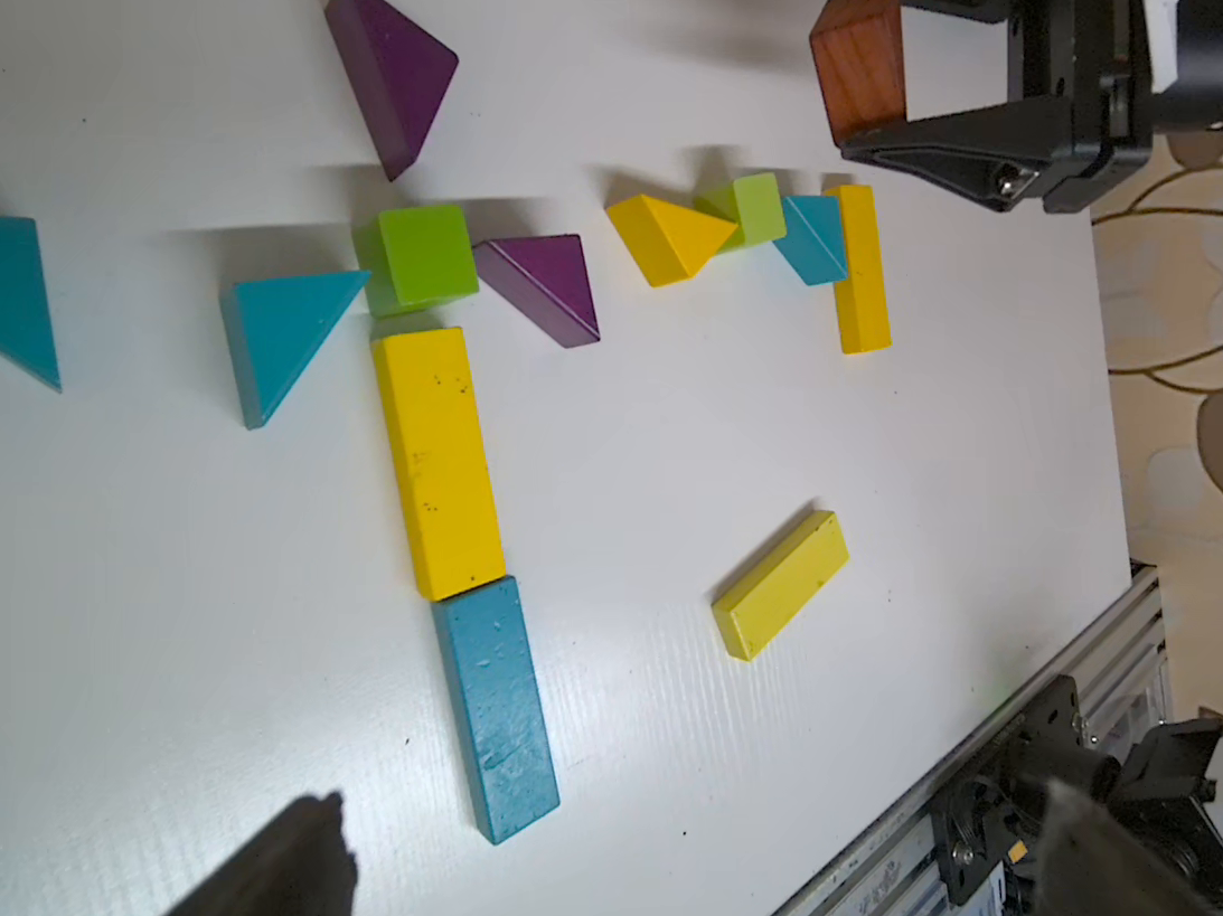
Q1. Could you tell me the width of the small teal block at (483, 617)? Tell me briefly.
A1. The estimated width of the small teal block at (483, 617) is 3.0 cm.

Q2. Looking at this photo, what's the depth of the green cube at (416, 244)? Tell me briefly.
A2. The camera sees the green cube at (416, 244) at a depth of 25.2 cm.

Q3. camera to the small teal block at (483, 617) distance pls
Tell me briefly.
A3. The z-distance from the camera to the small teal block at (483, 617) is 27.9 cm.

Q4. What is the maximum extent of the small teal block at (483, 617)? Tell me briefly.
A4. The estimate for the length of the small teal block at (483, 617) is 8.9 cm.

